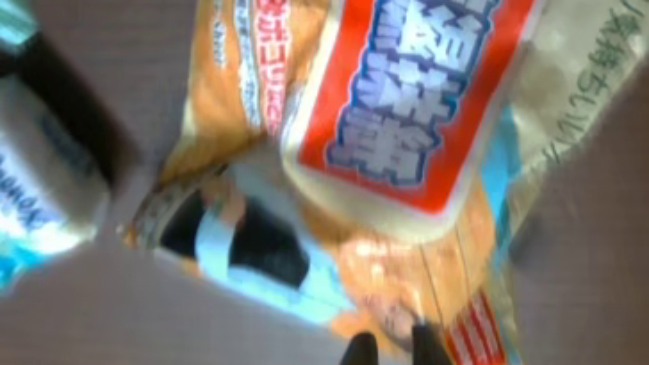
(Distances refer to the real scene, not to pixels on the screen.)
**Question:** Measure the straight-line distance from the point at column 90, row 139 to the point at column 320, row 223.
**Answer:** about 9.8 cm

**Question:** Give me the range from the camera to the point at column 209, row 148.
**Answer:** about 17.1 cm

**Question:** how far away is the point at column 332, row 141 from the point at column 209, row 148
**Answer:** about 4.4 cm

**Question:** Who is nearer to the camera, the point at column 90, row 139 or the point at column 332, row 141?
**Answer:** the point at column 332, row 141

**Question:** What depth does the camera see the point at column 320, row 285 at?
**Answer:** about 15.0 cm

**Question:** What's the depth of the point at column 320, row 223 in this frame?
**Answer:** about 14.9 cm

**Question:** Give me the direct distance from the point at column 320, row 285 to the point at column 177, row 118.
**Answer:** about 8.0 cm

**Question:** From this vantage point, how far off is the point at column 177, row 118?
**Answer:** about 19.5 cm

